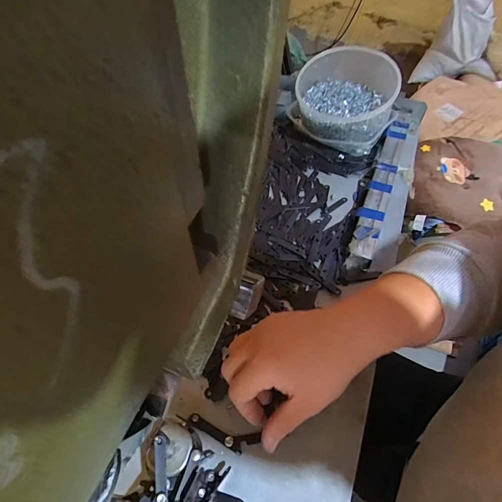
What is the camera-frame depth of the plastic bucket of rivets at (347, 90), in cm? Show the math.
Edges: (365, 47), (336, 149)
Physical span across the line of sight ~ 17.3 cm
Apparent span = sqrt((365 - 336)**2 + (149 - 47)**2) = 106 px
Focal length ~ 350 px
Distance = focal length * physical span / apparent span = 350 * 17.3 / 106 = 57.1 cm
